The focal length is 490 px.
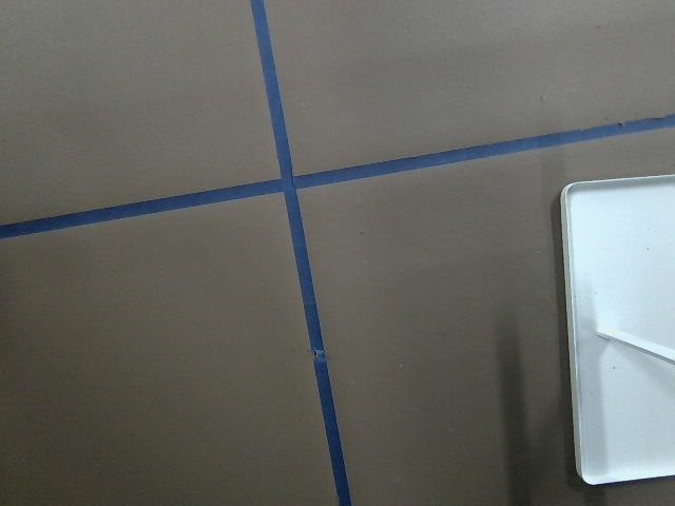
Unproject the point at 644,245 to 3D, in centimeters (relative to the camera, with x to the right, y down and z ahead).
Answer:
(24.4, -0.9, 38.9)

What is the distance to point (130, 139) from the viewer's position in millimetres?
367

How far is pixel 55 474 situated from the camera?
0.38 metres

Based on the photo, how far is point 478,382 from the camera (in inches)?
15.31

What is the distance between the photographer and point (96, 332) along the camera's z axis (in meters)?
0.37

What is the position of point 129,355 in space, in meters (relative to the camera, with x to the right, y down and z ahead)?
(-0.159, 0.076, 0.374)

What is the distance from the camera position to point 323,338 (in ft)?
1.25

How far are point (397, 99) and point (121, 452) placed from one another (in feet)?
1.13

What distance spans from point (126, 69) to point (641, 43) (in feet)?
1.30

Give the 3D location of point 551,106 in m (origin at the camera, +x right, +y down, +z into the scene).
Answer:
(0.166, -0.116, 0.382)

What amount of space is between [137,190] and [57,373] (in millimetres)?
153

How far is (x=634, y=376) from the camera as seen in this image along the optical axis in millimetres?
394

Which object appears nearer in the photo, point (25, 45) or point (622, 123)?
point (25, 45)

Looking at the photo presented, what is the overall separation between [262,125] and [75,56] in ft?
0.48

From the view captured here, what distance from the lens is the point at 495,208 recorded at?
383 mm

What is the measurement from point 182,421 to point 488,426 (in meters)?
0.24

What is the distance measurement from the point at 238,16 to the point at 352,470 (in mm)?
360

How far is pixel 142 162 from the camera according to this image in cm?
36.8

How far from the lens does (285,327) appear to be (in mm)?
379
